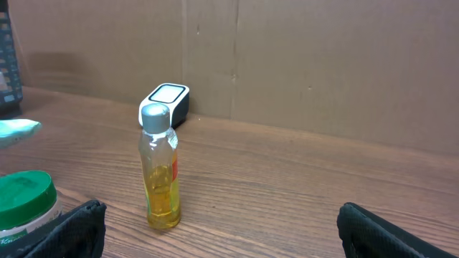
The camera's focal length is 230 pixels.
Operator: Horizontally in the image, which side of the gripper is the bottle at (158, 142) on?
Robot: Left
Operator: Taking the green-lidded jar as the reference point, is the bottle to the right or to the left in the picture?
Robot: Right
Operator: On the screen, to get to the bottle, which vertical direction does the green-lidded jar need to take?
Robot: Up
